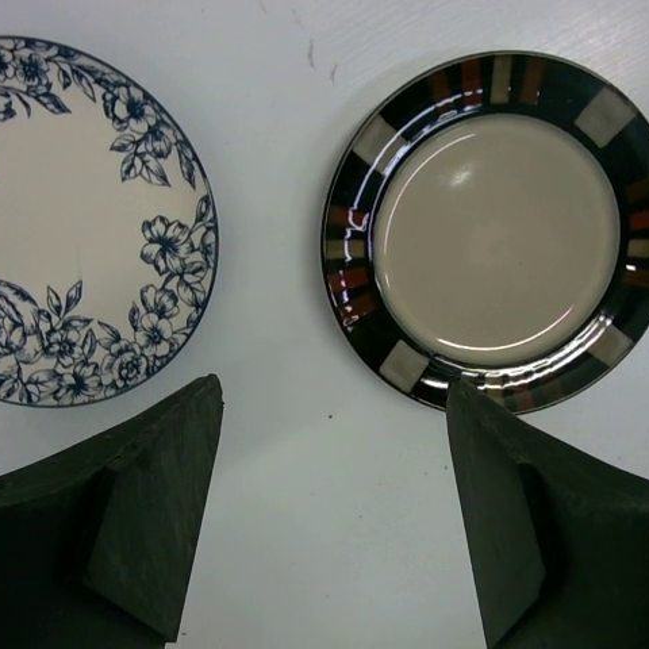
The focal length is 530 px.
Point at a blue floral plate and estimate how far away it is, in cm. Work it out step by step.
Location: (69, 223)
Opposite edges: (68, 47), (68, 404)
Apparent span = 404 - 47 = 357 px
Real span ~ 21.2 cm
Depth = focal length * real span / apparent span = 530 * 21.2 / 357 = 31.5 cm
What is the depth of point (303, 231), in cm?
34.1
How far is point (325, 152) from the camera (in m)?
0.331
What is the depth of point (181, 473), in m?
0.115
